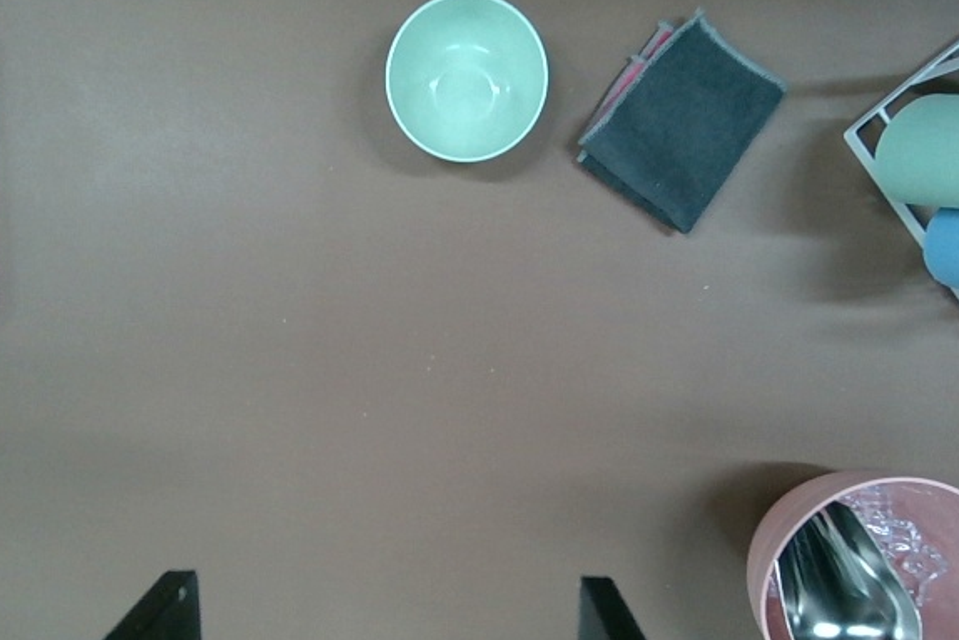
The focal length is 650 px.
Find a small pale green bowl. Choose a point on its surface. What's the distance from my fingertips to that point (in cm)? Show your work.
Where the fingertips would meet: pixel (394, 590), depth ≈ 16.4 cm
Small pale green bowl: pixel (468, 60), depth ≈ 51.3 cm
Forward = object depth - fingertip depth = 51.3 - 16.4 = 34.9 cm
Right of the fingertips ≈ 3.6 cm
Down from the fingertips ≈ -29.4 cm
Straight-line distance = √(forward² + right² + down²) = √(34.9² + 3.6² + (-29.4)²) = 45.8 cm
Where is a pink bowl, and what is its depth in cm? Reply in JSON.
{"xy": [931, 503], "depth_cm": 53.3}
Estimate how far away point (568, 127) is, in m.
0.536
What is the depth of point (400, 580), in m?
0.604
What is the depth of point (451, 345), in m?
0.567
